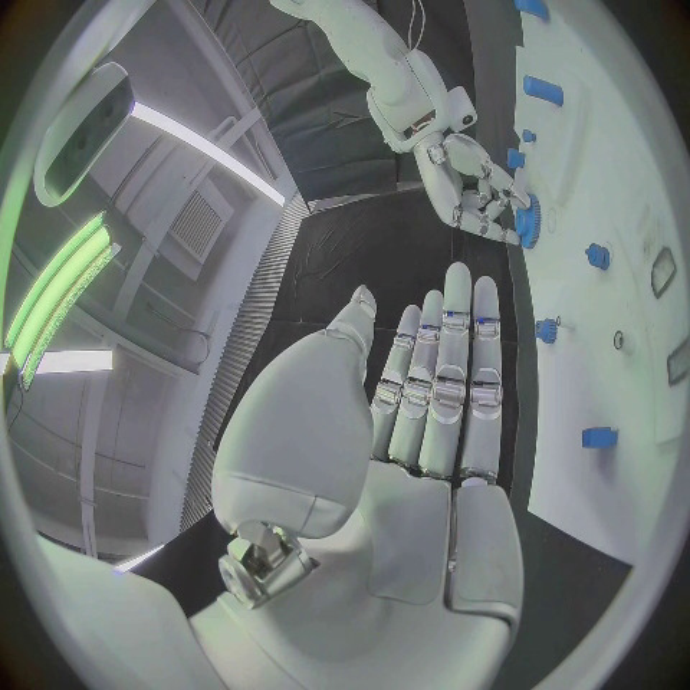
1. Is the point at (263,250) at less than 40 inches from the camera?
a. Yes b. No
b
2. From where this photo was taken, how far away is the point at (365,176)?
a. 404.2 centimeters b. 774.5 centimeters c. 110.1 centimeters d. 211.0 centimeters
c
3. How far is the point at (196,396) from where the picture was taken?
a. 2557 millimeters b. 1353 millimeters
b
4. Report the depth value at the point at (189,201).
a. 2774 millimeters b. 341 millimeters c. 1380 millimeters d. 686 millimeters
c
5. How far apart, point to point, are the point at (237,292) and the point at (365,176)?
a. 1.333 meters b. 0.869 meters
a
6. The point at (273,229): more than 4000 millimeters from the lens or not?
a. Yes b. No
b
